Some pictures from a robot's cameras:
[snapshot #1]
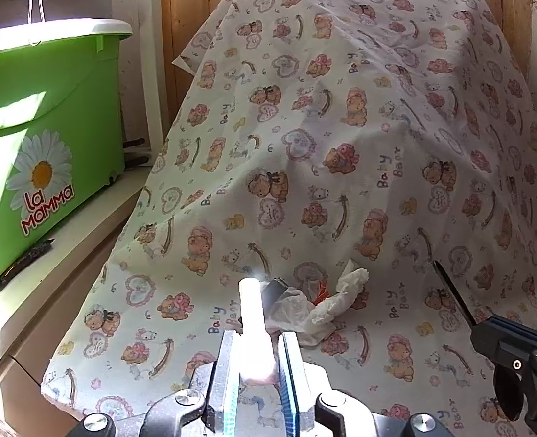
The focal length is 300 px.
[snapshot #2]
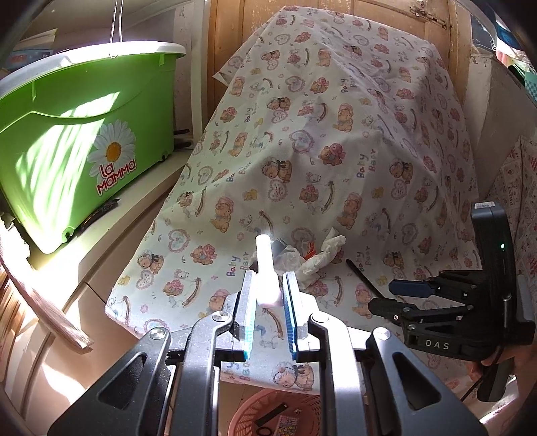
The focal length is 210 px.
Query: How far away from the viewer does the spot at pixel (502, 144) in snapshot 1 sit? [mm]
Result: around 305 millimeters
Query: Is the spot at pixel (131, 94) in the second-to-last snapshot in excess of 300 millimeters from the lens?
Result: yes
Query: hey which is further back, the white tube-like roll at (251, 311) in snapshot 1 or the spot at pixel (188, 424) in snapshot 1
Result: the white tube-like roll at (251, 311) in snapshot 1
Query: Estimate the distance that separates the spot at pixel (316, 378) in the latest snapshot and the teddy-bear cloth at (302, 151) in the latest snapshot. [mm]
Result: around 250 millimeters
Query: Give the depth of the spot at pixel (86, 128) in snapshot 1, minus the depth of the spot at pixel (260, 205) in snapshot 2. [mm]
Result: 97 millimeters
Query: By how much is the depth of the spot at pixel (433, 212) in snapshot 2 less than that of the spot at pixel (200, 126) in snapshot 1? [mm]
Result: 131 millimeters
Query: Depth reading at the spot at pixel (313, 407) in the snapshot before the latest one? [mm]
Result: around 72 millimeters
